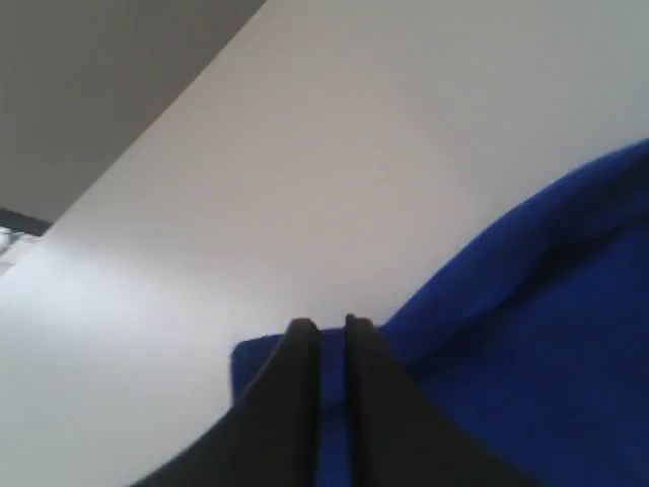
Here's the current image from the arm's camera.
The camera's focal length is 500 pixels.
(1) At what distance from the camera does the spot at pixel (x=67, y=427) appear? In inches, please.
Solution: 15 inches.
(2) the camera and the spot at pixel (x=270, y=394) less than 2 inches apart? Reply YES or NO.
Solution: NO.
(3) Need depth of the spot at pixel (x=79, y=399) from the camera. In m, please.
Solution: 0.38 meters.
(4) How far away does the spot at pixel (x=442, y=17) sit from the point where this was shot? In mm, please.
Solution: 300 millimeters.
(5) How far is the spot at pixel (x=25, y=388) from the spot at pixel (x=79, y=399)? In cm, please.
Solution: 9 centimeters.
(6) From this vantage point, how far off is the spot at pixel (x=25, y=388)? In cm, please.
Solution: 43 centimeters.
